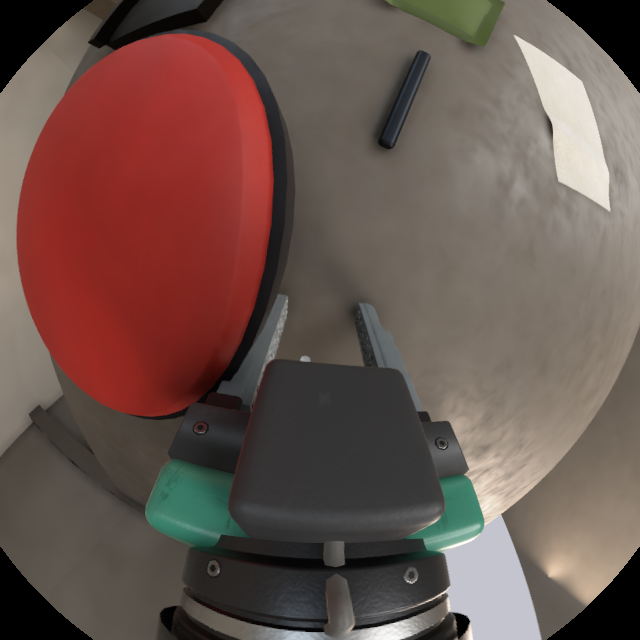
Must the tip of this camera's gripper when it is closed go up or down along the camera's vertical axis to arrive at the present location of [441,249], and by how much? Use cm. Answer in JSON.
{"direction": "up", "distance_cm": 4.3}

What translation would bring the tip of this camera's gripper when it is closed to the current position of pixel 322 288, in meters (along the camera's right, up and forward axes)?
(0.000, 0.015, -0.003)

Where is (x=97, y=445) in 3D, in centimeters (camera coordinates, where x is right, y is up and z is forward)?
(-49.5, -27.9, 30.3)

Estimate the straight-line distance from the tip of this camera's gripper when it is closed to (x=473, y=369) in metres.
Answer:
0.152

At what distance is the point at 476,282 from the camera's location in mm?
157

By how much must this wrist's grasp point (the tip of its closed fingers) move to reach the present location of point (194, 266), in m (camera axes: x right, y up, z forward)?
(-0.035, 0.007, -0.112)

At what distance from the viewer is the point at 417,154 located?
0.127 m

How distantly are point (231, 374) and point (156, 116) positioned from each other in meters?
0.093

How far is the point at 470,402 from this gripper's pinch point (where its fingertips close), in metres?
0.182

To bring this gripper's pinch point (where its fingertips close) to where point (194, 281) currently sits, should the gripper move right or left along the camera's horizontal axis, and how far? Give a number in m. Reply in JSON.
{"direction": "left", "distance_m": 0.036}

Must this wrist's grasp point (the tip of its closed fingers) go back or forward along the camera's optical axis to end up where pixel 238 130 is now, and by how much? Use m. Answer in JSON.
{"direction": "back", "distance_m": 0.123}

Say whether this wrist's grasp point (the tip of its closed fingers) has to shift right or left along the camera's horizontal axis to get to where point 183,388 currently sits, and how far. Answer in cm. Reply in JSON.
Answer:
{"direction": "left", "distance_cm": 5.3}

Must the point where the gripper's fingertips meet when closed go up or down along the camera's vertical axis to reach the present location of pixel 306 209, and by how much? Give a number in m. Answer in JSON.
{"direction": "up", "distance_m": 0.066}

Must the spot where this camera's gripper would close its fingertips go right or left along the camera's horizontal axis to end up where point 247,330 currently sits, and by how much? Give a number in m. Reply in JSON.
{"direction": "left", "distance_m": 0.026}

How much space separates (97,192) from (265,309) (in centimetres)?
7.7

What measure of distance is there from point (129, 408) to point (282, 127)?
133 mm

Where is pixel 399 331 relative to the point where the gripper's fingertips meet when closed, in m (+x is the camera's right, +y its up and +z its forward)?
(0.059, -0.016, 0.006)

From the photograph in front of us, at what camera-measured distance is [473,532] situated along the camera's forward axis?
0.030 meters

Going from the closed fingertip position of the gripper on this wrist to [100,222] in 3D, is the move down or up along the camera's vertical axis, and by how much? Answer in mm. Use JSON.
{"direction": "up", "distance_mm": 26}

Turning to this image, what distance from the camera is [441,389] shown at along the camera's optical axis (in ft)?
0.634
